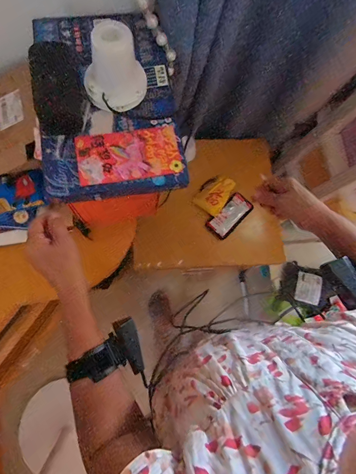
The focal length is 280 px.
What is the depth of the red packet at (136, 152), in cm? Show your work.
Edge pixels: (77, 162), (179, 148)
True span: about 17.1 cm
Span in the image = sqrt((179 - 77)^2 + (162 - 148)^2) = 103 px
Depth = focal length * true span / span in the image = 280 * 17.1 / 103 = 46.5 cm
